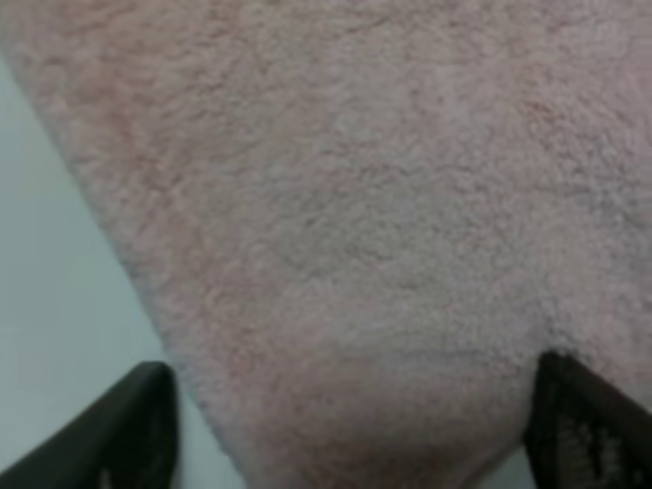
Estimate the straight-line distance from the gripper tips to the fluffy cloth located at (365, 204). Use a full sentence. The distance separating the fluffy cloth located at (365, 204) from the fingertips is 4 cm.
